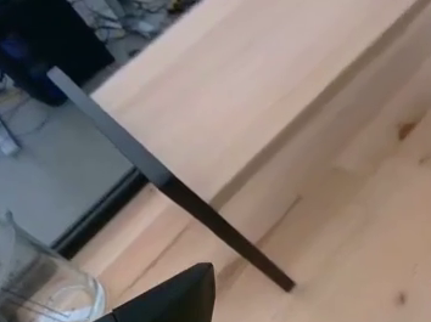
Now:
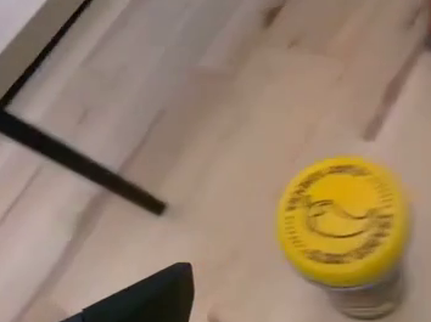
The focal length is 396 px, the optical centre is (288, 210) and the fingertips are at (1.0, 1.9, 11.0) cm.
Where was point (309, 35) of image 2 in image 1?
out of view
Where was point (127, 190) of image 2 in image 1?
[261, 262]
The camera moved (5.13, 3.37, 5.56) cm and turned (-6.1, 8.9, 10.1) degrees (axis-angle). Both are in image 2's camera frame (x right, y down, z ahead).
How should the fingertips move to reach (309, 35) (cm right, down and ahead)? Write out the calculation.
Match in image 1: out of view, so can't triangulate
Depth by eye ≈ 32.3 cm
Right of the camera ≈ 1.8 cm
Down from the camera ≈ -14.4 cm
From the fingertips = (right, down, depth) - fingertips = (1.8, -14.4, 32.3) - (1.0, 1.9, 11.0) = (0.8, -16.3, 21.3) cm
Between the fingers? no
